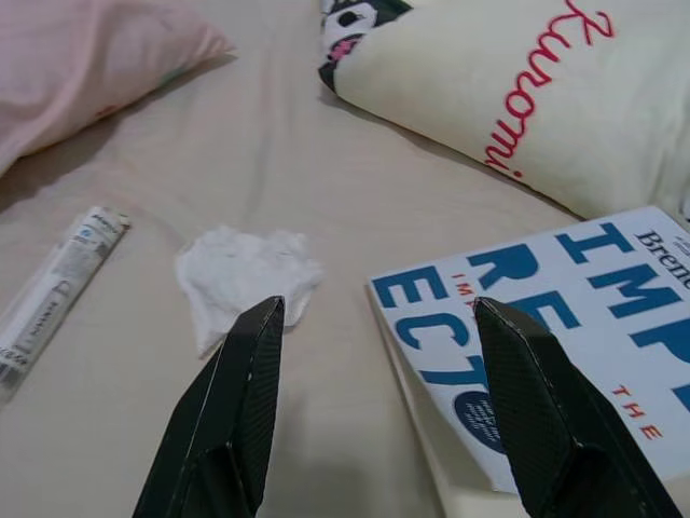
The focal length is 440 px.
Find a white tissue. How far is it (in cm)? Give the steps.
Pixel: (231, 270)
Edge pixels: (188, 298), (309, 258)
Size in pixels = √((309 - 188)² + (298 - 258)²) = 127 px
Real size ≈ 8.2 cm
Depth = focal length · real size / size in pixels = 440 · 8.2 / 127 = 28.4 cm
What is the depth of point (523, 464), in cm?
8.4
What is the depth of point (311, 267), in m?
0.29
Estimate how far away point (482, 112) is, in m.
0.33
